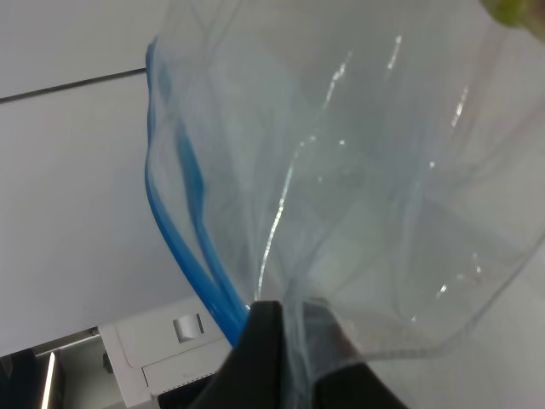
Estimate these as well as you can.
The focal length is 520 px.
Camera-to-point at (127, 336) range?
135.0 cm

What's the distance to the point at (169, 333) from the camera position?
138.1 cm

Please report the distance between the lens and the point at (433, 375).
36.5 cm

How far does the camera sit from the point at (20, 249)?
77.4 cm

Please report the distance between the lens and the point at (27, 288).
80.2 cm

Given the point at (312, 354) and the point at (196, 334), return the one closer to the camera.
The point at (312, 354)

